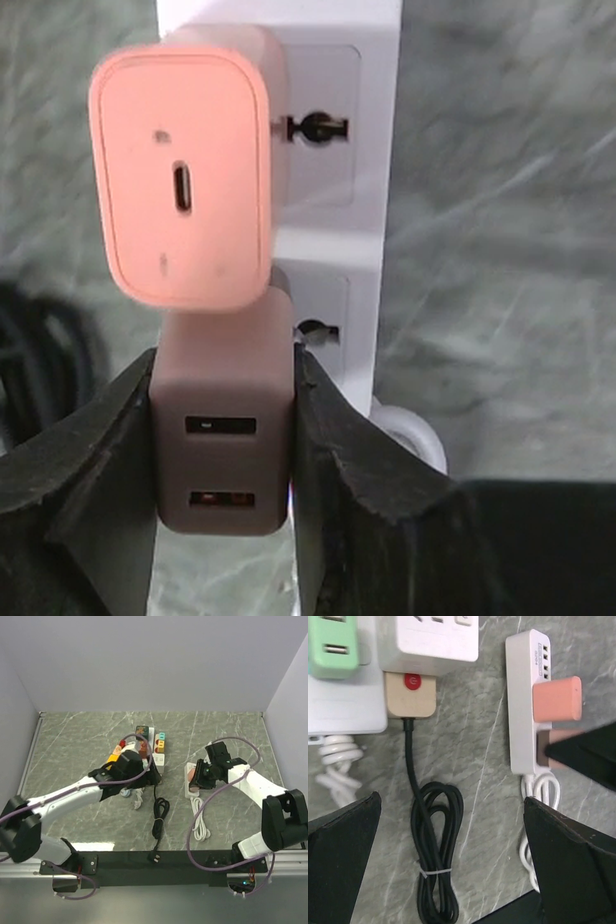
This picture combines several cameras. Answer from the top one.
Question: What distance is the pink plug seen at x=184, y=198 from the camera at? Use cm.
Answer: 10.0 centimetres.

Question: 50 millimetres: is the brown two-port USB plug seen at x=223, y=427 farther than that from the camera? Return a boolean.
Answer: True

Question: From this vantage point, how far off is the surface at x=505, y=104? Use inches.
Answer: 6.1 inches.

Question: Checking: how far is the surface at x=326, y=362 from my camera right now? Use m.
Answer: 0.159 metres.

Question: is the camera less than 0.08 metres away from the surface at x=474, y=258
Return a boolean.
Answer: False

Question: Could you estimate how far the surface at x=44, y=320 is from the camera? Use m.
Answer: 0.240 metres.

